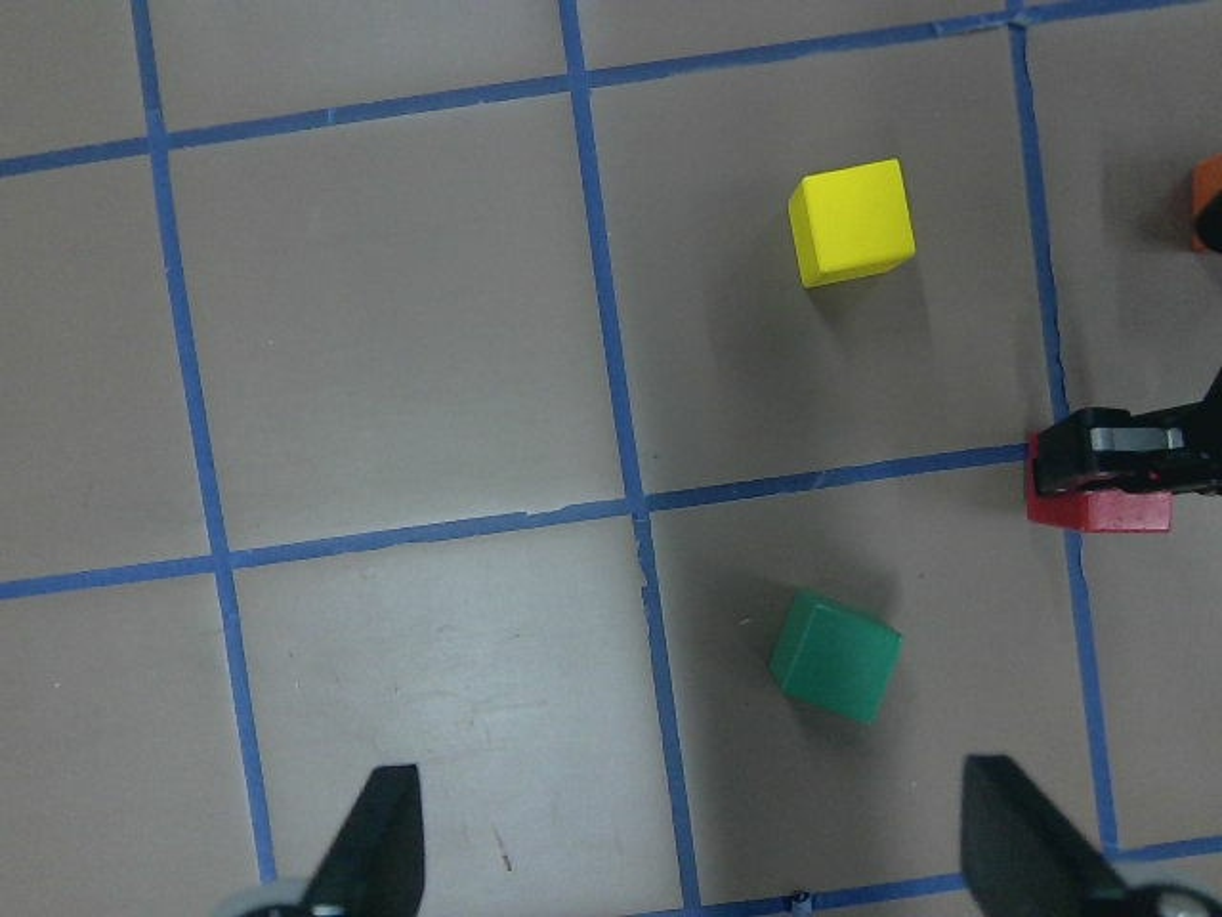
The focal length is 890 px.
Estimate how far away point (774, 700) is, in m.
0.500
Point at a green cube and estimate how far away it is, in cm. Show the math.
Location: (833, 658)
Edges: (781, 636), (890, 677)
Size in pixels = √((890 − 781)² + (677 − 636)²) = 116 px
True size ≈ 5.8 cm
Distance = focal length × true size ÷ size in pixels = 890 × 5.8 ÷ 116 = 44.5 cm
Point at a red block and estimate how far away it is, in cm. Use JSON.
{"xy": [1100, 511], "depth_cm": 43.7}
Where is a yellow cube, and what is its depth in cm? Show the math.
Location: (850, 220)
Edges: (794, 234), (907, 212)
Size in pixels = √((907 − 794)² + (234 − 212)²) = 115 px
True size ≈ 5.6 cm
Distance = focal length × true size ÷ size in pixels = 890 × 5.6 ÷ 115 = 43.3 cm
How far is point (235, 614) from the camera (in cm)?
50.3
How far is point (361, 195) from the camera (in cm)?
49.4
